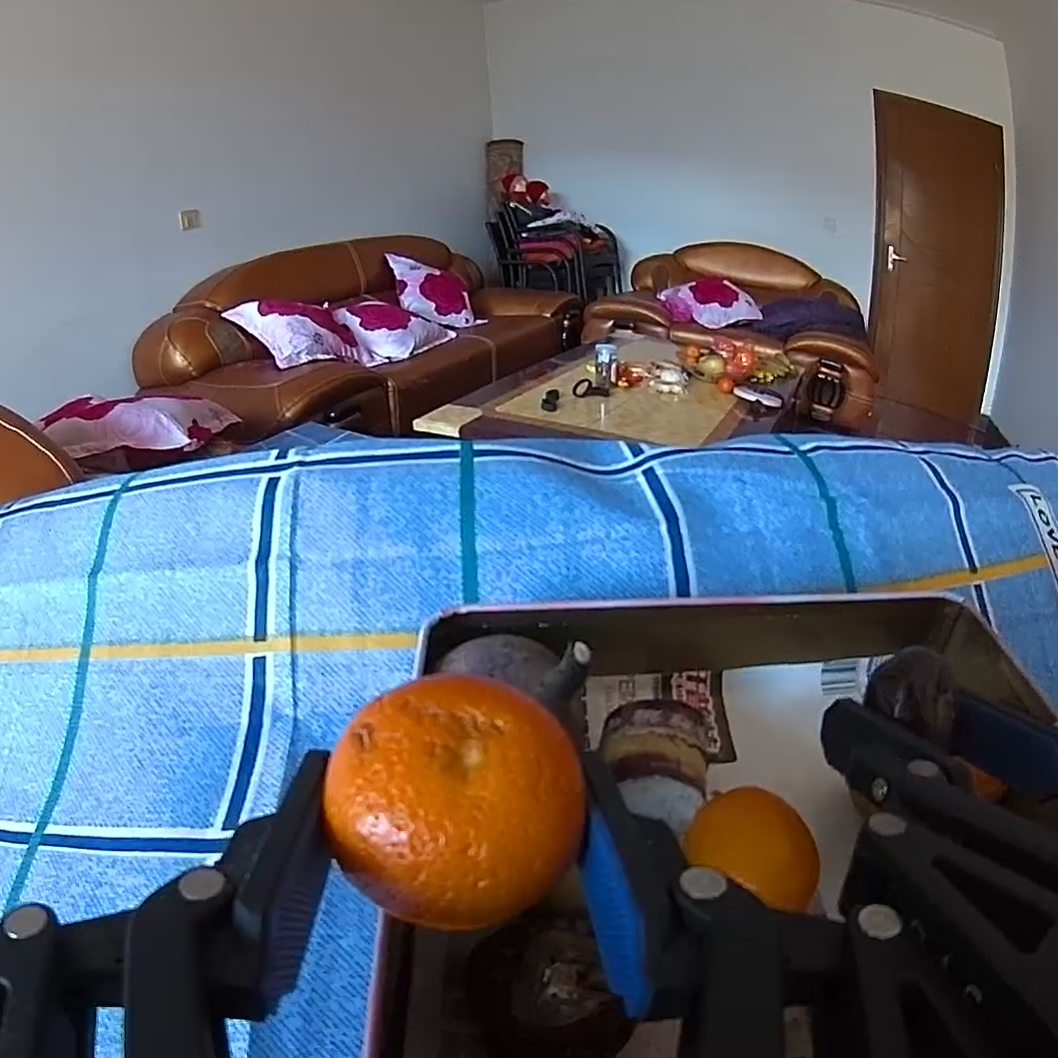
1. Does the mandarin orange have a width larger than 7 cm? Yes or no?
No
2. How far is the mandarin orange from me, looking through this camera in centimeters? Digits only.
8.9
